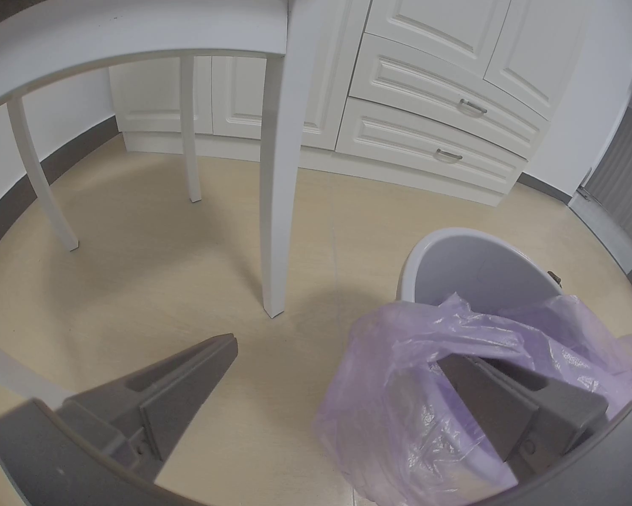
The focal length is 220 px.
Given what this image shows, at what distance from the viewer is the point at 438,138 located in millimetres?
596

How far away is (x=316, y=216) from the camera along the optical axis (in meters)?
0.559

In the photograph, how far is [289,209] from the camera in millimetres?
212

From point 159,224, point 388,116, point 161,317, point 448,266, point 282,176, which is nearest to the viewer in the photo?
point 282,176

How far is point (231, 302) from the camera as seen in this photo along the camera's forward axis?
366 mm

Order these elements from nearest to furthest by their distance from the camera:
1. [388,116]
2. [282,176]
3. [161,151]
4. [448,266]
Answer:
[282,176]
[448,266]
[388,116]
[161,151]

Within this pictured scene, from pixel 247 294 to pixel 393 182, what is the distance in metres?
0.643

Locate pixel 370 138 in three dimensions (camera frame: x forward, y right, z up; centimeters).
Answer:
(62.1, 16.7, 36.0)

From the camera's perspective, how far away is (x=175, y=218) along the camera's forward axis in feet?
1.545

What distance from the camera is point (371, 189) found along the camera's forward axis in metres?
0.695

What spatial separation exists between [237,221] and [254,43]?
437 mm

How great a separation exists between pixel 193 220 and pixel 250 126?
13.46 inches

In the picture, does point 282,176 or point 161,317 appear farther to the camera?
point 161,317

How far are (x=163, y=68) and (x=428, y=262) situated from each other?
2.703ft

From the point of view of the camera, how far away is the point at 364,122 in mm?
582

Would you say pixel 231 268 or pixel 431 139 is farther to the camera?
pixel 431 139

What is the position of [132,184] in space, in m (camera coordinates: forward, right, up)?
(0.527, -0.548, 0.189)

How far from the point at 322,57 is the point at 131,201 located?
63.5 centimetres

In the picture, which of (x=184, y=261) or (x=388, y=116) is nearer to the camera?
(x=184, y=261)

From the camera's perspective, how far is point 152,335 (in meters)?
0.299

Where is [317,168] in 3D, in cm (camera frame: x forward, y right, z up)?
(72.1, 0.4, 28.8)

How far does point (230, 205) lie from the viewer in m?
0.531
